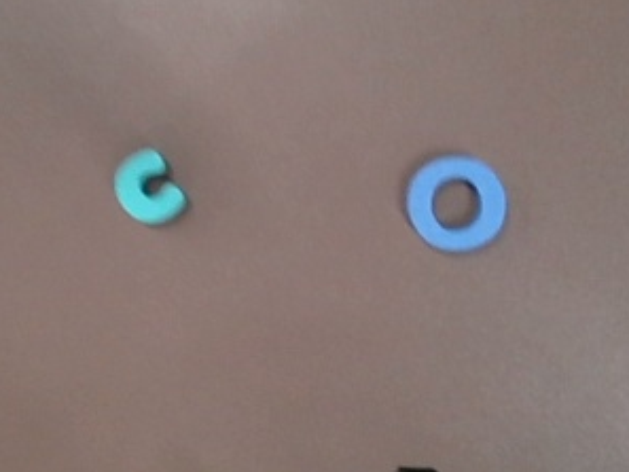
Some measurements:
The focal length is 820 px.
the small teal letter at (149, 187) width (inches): 0.8
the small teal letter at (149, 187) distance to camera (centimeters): 30.3
